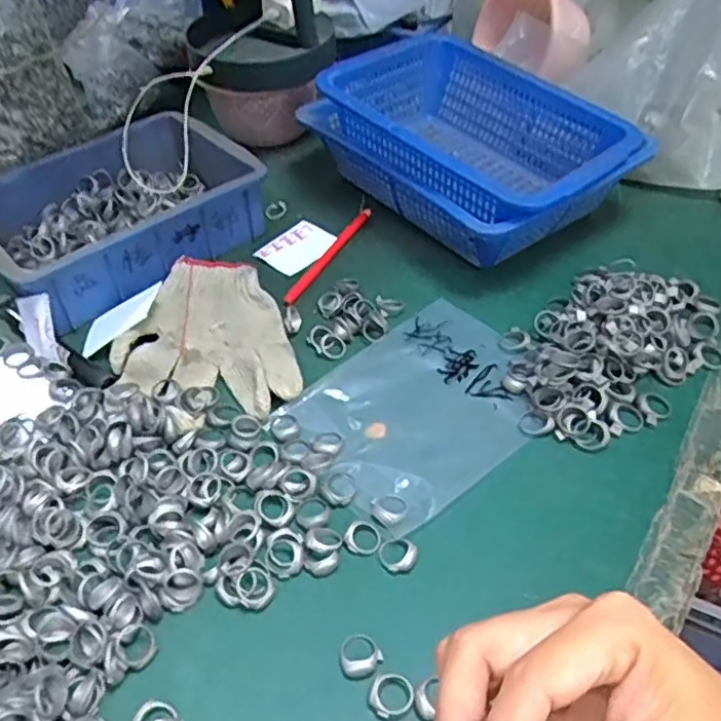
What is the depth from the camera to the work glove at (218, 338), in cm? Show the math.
Edge pixels: (109, 365), (299, 365)
True span across the view ≈ 15.4 cm
Span in pixels = 299 − 109 = 190 px
Focal length ≈ 670 px
Distance = focal length × true span / span in pixels = 670 × 15.4 / 190 = 54.3 cm
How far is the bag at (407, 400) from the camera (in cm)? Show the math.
Edge pixels: (334, 466), (500, 341)
True span across the view ≈ 15.6 cm
Span in pixels = √((500 − 334)² + (466 − 341)²) = 208 px
Distance = focal length × true span / span in pixels = 670 × 15.6 / 208 = 50.2 cm
